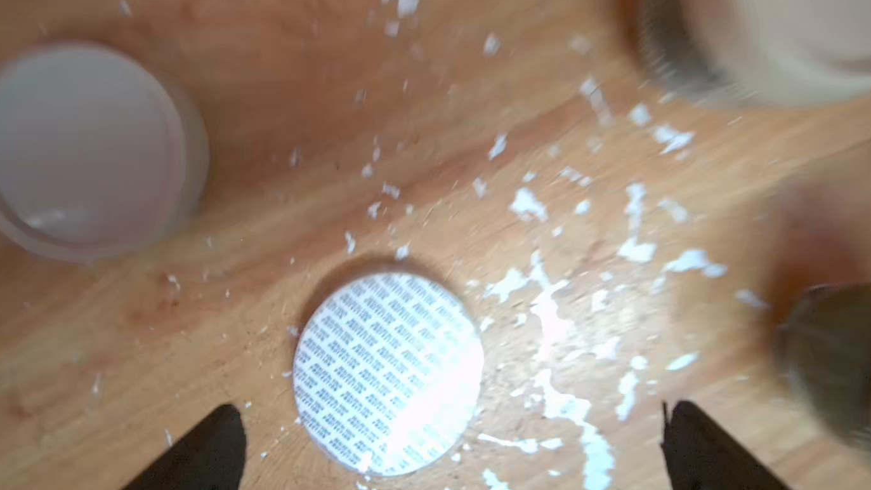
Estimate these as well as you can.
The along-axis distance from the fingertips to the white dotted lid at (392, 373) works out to 7.2 centimeters.
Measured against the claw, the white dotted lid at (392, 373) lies left.
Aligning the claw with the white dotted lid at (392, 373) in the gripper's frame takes 2.6 centimeters to the left and 6.8 centimeters down.
